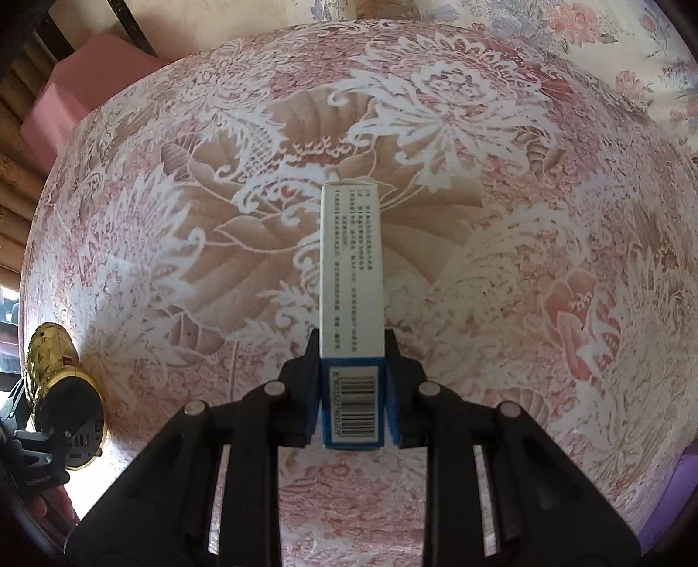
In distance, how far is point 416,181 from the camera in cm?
14.4

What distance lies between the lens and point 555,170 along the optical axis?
13.7 cm

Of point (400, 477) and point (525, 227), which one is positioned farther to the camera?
point (525, 227)

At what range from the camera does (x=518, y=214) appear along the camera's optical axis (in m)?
0.13

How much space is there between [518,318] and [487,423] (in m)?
0.08

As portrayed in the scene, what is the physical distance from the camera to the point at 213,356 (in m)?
0.13

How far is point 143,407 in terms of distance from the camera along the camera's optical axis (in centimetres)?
12.7

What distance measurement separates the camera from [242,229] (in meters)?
0.15

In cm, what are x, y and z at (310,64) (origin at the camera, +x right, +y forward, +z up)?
(-3.5, 17.7, 17.8)

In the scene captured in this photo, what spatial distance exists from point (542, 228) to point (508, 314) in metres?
0.06

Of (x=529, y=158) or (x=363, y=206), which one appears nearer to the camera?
(x=363, y=206)

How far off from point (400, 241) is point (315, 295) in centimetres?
5.2

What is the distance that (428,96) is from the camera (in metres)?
0.16

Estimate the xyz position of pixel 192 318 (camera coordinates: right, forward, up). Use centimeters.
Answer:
(-9.4, 13.8, -2.7)

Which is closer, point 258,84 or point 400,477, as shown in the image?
point 400,477

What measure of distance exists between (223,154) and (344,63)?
0.409 ft

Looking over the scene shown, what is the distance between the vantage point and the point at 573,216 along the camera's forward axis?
0.424 feet

